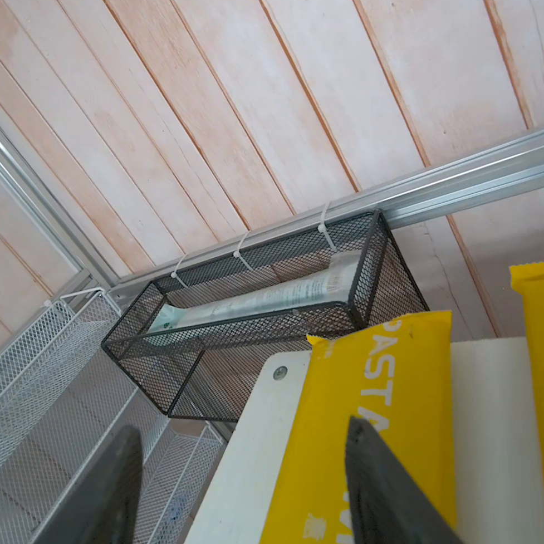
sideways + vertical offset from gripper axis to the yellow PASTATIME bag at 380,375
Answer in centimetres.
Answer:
Right: 7.3 centimetres; down: 6.6 centimetres
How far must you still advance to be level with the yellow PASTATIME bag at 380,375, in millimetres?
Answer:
Roughly 86 millimetres
